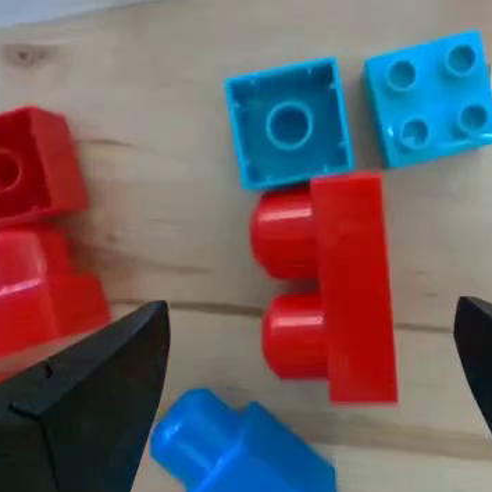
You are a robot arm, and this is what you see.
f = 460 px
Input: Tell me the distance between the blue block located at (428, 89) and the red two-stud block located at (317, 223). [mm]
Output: Around 49 millimeters.
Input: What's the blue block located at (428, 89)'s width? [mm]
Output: 32 millimeters
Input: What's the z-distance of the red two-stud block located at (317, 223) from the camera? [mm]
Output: 120 millimeters from the camera.
